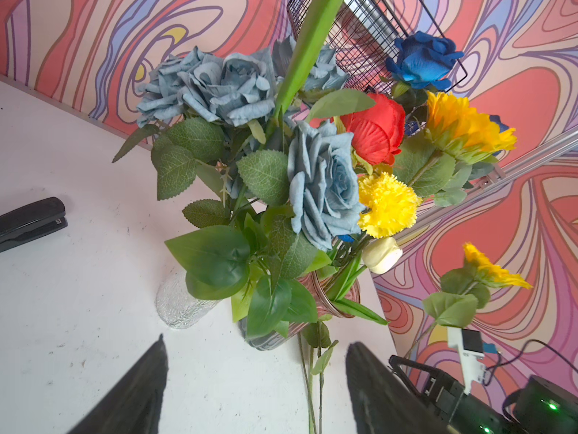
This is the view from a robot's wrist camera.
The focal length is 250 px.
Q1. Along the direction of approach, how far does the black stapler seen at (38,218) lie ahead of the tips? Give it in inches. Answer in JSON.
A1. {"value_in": 9.2}

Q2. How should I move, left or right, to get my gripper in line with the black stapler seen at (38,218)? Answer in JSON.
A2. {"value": "left"}

